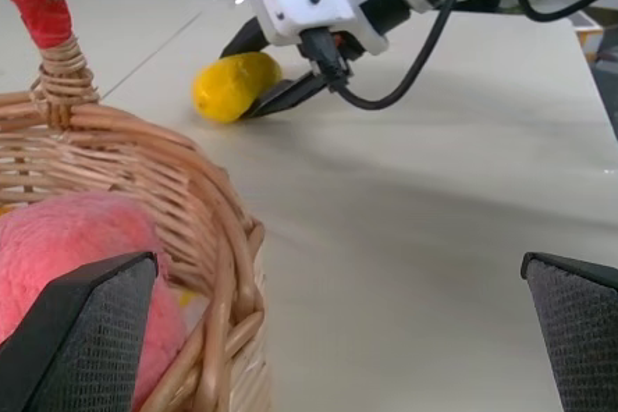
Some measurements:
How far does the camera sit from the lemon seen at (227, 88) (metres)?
I'd say 0.393 m.
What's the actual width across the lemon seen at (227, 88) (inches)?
1.6 in wide.
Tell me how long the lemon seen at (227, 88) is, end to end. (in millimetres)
About 63 mm.
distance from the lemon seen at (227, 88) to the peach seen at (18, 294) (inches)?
11.5 in or so.
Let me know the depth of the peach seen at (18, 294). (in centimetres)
Maybe 12.8 cm.
